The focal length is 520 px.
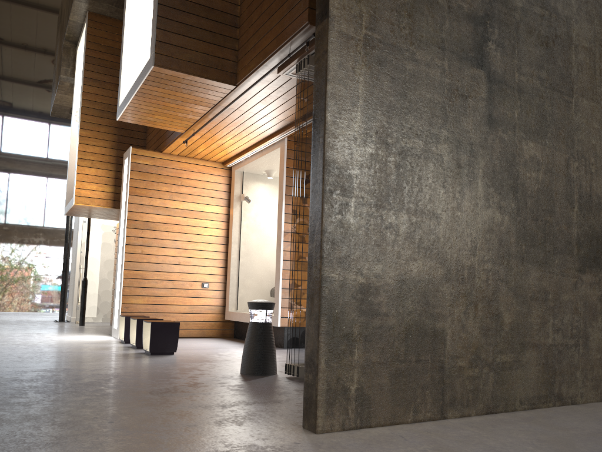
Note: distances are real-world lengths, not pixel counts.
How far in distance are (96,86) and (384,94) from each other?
25.4 ft

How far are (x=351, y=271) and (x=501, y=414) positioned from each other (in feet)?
4.95

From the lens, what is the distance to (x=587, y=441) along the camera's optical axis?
9.27 feet

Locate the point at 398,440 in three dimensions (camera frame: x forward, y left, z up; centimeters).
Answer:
(270, -51, -98)

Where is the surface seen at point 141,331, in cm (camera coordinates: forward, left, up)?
(677, 207, -103)

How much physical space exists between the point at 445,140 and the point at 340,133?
2.70 feet

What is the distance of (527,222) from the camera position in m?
3.73

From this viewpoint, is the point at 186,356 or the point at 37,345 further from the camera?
the point at 37,345

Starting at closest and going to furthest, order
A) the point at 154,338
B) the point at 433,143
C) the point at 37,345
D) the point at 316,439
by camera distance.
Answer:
the point at 316,439 → the point at 433,143 → the point at 154,338 → the point at 37,345

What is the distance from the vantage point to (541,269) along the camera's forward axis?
3772 mm

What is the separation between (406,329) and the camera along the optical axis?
123 inches

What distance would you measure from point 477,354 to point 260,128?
4835 millimetres

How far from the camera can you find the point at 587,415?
3496 millimetres

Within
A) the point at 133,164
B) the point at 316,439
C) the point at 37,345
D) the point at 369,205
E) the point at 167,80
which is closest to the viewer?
the point at 316,439

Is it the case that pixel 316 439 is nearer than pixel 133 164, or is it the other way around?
pixel 316 439

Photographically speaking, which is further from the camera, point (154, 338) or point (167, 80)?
point (154, 338)

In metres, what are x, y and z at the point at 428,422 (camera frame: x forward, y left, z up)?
(3.13, -0.76, -1.02)

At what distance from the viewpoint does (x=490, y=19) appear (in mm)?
3668

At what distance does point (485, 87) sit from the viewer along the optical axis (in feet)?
11.8

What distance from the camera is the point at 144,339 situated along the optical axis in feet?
21.0

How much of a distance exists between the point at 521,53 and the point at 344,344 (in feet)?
8.41

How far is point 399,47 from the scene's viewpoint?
3230mm

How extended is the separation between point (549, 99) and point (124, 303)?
261 inches
